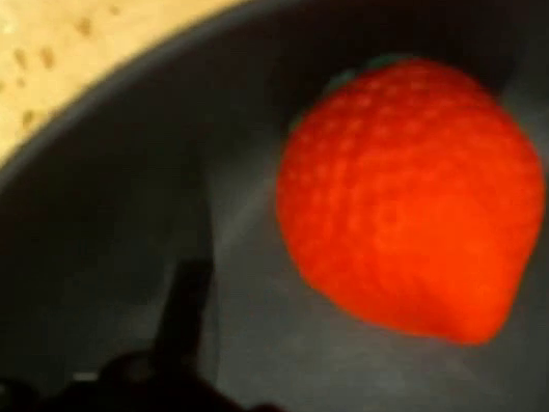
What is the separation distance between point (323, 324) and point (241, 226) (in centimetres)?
3.0

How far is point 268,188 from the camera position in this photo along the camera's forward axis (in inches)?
5.99

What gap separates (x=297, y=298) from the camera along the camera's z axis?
0.164 meters

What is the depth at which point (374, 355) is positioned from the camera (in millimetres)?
169

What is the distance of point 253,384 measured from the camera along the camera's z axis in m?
0.170

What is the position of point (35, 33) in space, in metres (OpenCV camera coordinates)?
(-0.043, -0.031, 0.143)

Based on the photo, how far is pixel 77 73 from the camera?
0.478ft

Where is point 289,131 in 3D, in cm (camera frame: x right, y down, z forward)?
(0.3, -1.3, 13.9)

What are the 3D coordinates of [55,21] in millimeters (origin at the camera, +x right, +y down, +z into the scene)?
(-39, -33, 142)

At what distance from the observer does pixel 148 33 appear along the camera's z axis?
0.468 feet

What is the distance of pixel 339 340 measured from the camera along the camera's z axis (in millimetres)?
168

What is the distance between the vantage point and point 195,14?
14.2 cm

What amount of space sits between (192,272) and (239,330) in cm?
2.5

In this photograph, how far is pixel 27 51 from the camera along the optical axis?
0.472ft
